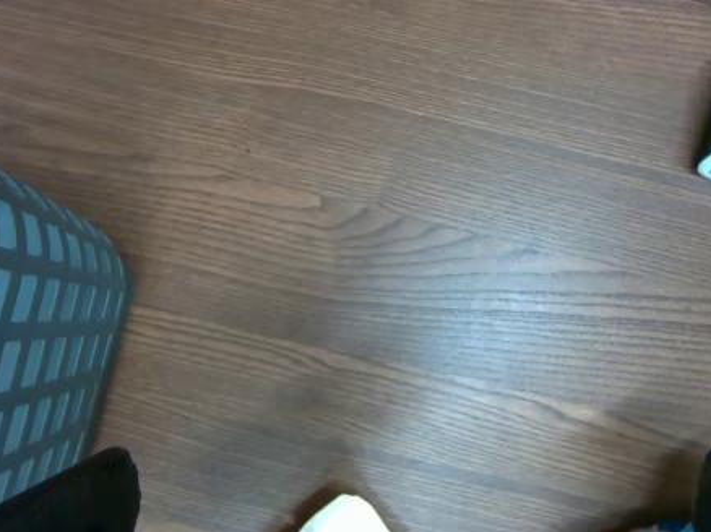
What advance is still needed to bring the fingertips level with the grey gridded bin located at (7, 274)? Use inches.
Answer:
5.8 inches
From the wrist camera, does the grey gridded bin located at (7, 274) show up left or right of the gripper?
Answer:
left
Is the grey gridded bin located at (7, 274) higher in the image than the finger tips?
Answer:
yes
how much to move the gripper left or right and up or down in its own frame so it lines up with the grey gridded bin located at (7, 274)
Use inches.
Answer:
left 7.2 inches, down 1.0 inches
